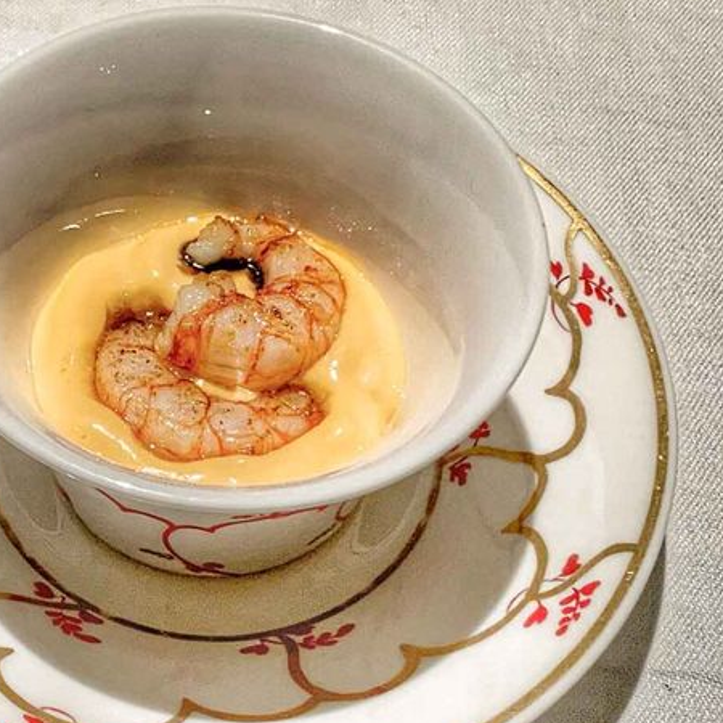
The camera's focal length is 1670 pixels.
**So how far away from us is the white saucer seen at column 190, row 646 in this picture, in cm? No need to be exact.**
26 centimeters.

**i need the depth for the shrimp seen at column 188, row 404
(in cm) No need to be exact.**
27 centimeters.

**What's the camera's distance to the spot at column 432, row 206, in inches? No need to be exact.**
10 inches.

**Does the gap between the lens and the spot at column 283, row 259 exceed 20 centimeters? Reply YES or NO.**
YES.

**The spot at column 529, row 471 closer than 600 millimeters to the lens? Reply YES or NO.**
YES.

